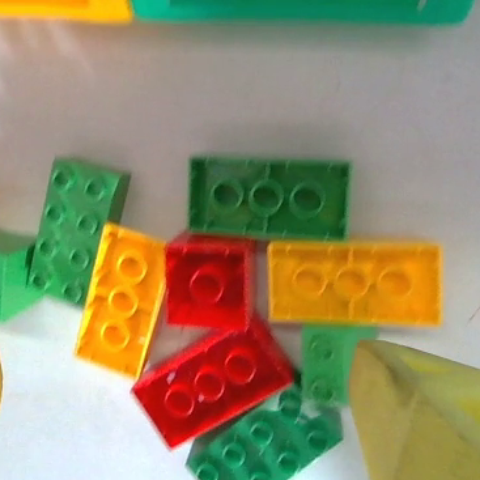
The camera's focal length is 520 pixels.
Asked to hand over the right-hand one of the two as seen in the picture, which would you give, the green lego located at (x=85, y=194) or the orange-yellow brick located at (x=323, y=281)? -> The orange-yellow brick
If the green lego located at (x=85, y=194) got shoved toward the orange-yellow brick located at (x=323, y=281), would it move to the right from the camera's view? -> Yes
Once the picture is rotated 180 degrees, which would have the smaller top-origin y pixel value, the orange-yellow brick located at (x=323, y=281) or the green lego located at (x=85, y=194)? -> The orange-yellow brick
